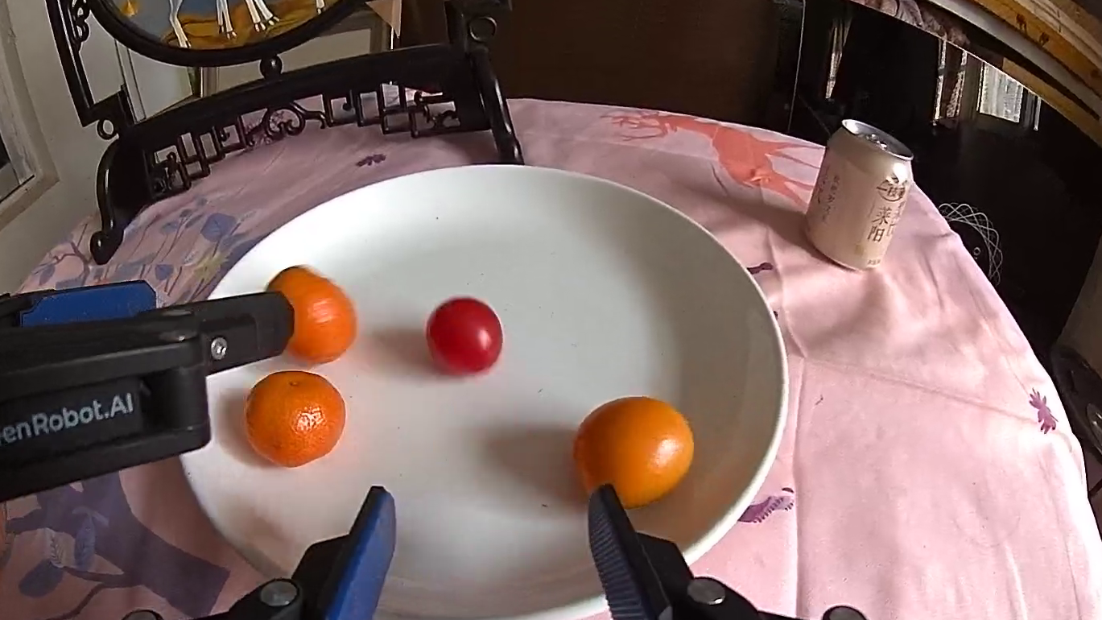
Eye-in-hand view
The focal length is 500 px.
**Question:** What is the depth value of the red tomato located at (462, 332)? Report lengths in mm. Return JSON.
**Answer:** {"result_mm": 196}

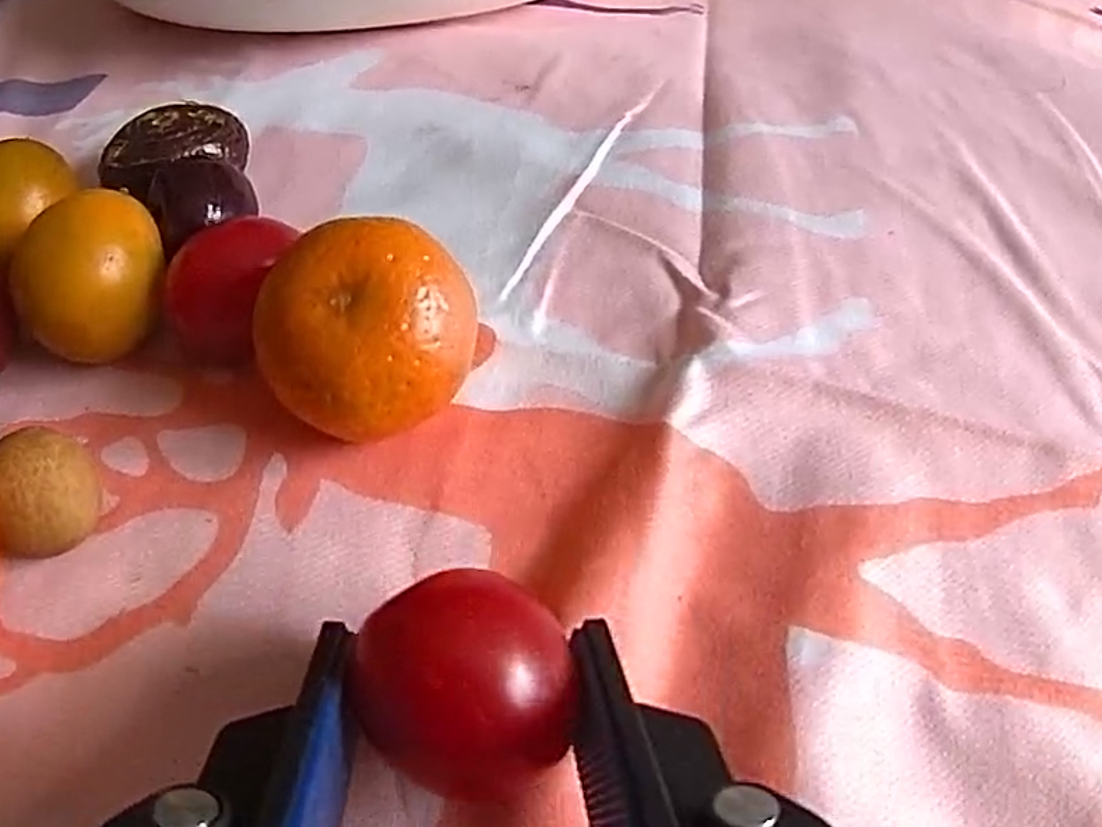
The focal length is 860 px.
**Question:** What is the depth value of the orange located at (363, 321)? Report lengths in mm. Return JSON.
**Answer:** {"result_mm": 142}

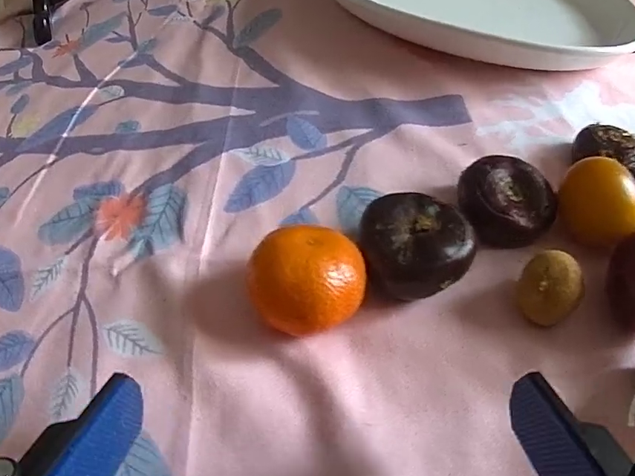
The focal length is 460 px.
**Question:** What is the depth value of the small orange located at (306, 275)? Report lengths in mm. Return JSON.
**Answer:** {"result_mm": 135}

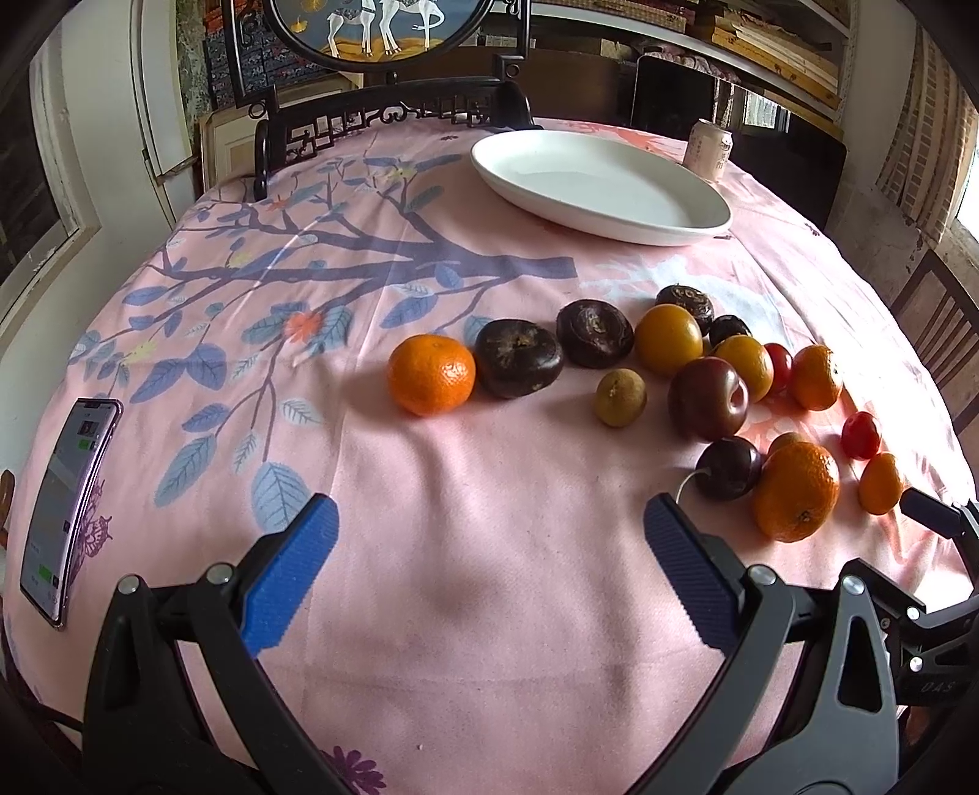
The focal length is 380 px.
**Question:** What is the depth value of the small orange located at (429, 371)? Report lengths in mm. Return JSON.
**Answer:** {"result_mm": 149}

